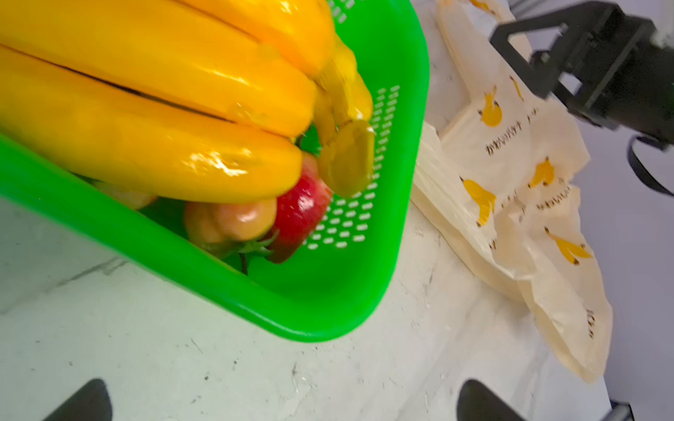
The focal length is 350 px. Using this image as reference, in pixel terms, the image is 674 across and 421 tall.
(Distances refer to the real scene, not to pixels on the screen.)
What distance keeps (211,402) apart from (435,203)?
0.249m

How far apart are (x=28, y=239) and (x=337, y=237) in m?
0.176

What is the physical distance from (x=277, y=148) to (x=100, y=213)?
3.06 inches

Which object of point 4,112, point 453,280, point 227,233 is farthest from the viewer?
point 453,280

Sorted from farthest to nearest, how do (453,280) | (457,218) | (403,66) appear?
1. (453,280)
2. (457,218)
3. (403,66)

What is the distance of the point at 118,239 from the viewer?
11.8 centimetres

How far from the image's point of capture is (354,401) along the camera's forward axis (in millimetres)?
296

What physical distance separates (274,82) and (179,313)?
14.9cm

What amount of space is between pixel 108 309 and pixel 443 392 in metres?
0.319

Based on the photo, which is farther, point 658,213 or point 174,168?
point 658,213

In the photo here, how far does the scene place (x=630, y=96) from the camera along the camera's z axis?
0.293m

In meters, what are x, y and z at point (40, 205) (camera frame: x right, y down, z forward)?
(-0.097, -0.002, 0.103)

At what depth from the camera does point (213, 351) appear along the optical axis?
0.226m

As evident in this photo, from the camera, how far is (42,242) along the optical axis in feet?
0.568

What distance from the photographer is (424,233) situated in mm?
410

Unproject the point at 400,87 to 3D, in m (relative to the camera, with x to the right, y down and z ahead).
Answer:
(0.045, -0.087, 0.273)

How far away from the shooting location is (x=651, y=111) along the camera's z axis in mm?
287

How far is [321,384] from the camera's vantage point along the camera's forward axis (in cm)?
27.8

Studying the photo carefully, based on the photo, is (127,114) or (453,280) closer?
(127,114)

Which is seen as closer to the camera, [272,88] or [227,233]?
[272,88]

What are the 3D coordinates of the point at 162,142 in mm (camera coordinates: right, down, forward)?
(-68, -25, 128)

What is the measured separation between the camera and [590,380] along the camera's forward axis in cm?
43.3

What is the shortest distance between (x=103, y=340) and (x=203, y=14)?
17.0 cm
